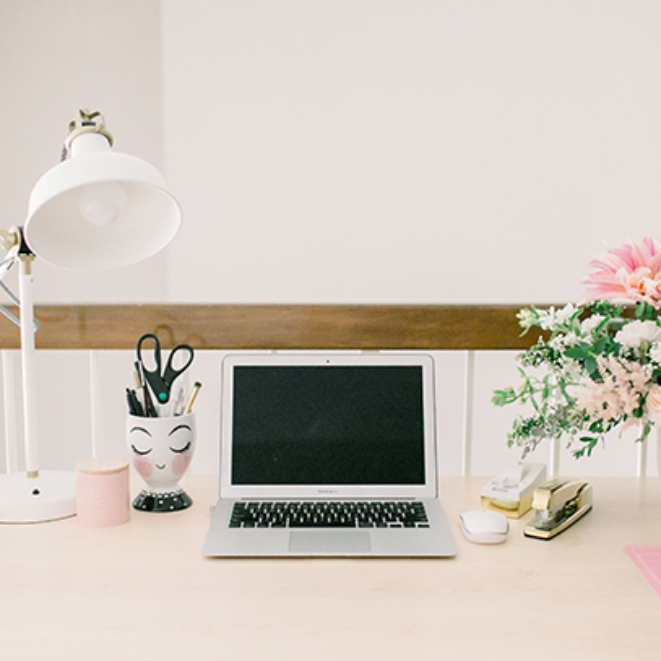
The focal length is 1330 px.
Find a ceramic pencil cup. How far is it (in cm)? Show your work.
Location: (161, 460)
Opposite edges: (159, 512), (163, 416)
Size in the image = √((163 - 159)² + (512 - 416)²) = 96 px
Physical size ≈ 14.2 cm
Depth = focal length × physical size / size in the image = 1330 × 14.2 / 96 = 196.7 cm
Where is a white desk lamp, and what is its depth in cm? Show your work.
Location: (75, 237)
Opposite edges: (10, 520), (101, 117)
Size in the image = √((101 - 10)² + (520 - 117)²) = 413 px
Physical size ≈ 59.7 cm
Depth = focal length × physical size / size in the image = 1330 × 59.7 / 413 = 192.3 cm
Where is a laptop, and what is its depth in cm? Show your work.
Location: (328, 458)
Opposite edges: (221, 452), (436, 465)
Size in the image = √((436 - 221)² + (465 - 452)²) = 215 px
Physical size ≈ 32.0 cm
Depth = focal length × physical size / size in the image = 1330 × 32.0 / 215 = 198.0 cm
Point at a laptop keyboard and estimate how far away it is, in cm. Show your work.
Location: (328, 514)
Opposite edges: (231, 514), (427, 515)
Size in the image = √((427 - 231)² + (515 - 514)²) = 196 px
Physical size ≈ 28.3 cm
Depth = focal length × physical size / size in the image = 1330 × 28.3 / 196 = 192.0 cm
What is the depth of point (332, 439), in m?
1.990
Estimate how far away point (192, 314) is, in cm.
234.6
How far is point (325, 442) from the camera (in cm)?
199.0
